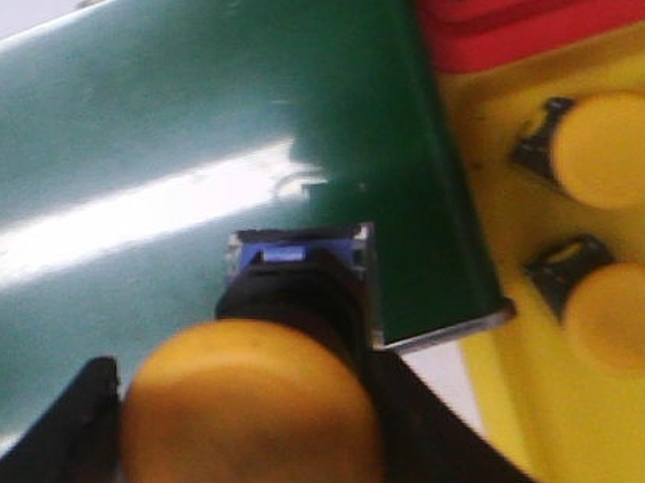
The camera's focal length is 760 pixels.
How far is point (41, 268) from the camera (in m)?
0.281
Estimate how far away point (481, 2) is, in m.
0.316
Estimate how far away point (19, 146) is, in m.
0.278
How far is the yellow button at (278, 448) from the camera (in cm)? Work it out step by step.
True size ≈ 3.4 cm
Opposite edges: (121, 448), (380, 448)
Apparent size = 380 - 121 = 259 px
Depth = focal length × true size / apparent size = 760 × 3.4 / 259 = 10.0 cm
